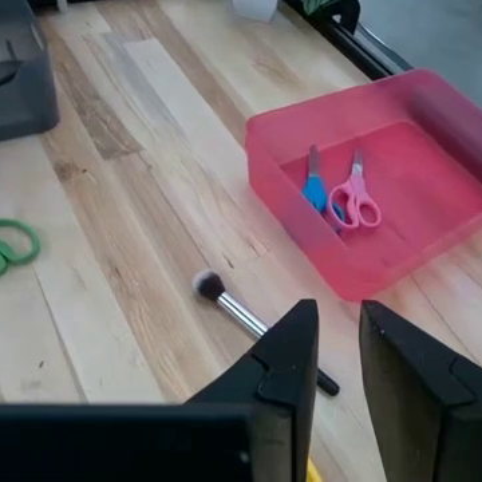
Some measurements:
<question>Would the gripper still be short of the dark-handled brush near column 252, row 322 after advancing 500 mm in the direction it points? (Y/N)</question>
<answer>N</answer>
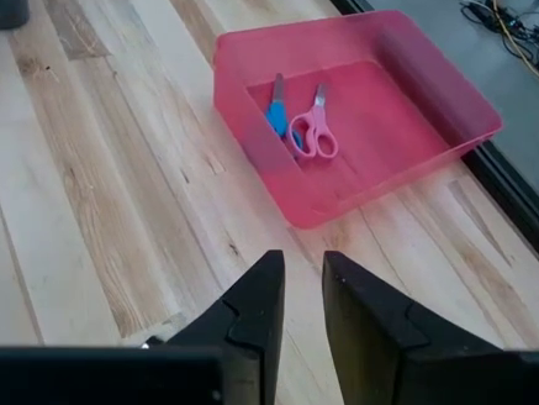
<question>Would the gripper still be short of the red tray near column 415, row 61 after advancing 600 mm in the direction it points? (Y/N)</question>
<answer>N</answer>
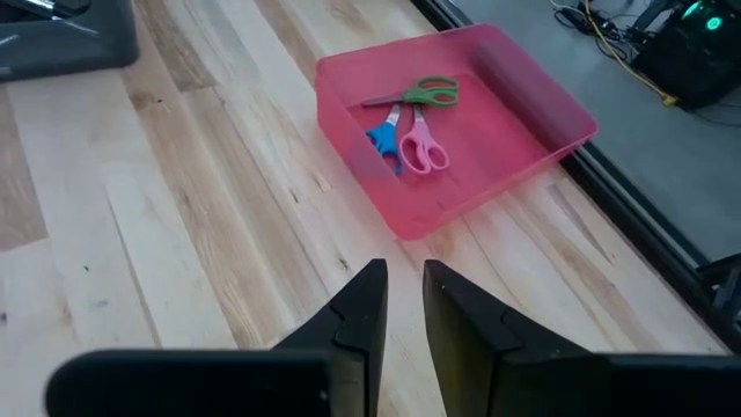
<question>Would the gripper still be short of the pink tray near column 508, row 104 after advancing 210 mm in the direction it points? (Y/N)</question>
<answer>Y</answer>
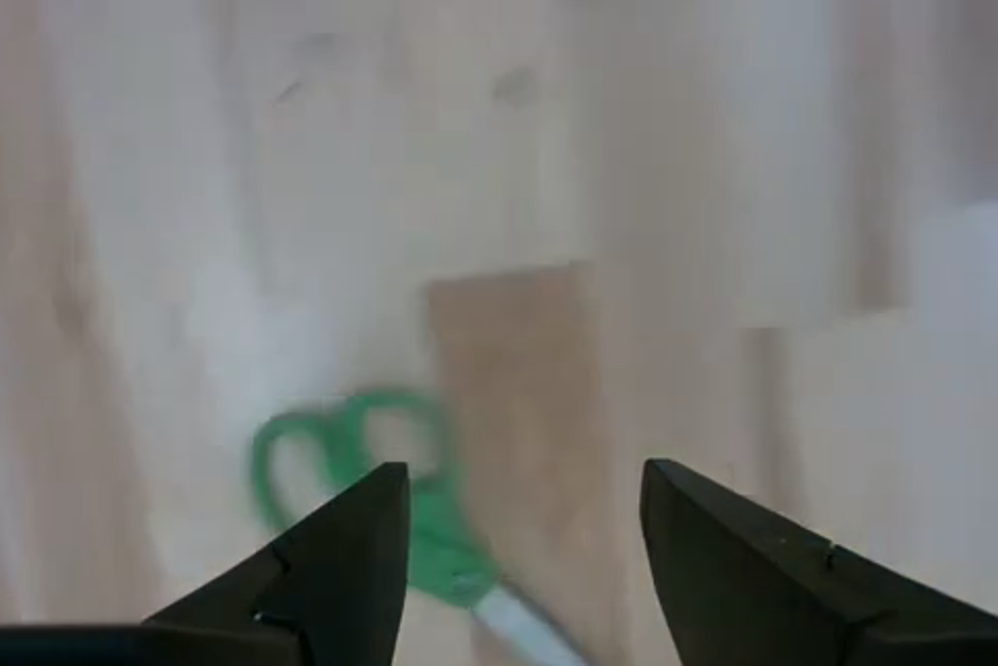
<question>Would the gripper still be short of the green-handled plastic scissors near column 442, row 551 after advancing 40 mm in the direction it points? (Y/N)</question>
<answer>Y</answer>
